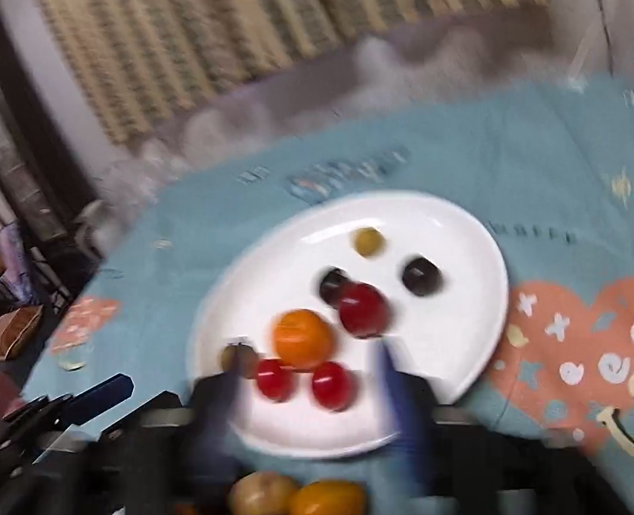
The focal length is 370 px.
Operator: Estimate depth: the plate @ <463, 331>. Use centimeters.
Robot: 23.4 cm
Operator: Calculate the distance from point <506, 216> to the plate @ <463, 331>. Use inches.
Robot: 4.9 in
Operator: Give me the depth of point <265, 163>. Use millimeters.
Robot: 616 mm
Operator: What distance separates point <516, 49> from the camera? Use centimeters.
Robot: 75.4 cm
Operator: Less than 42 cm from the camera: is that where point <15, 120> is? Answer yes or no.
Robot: no
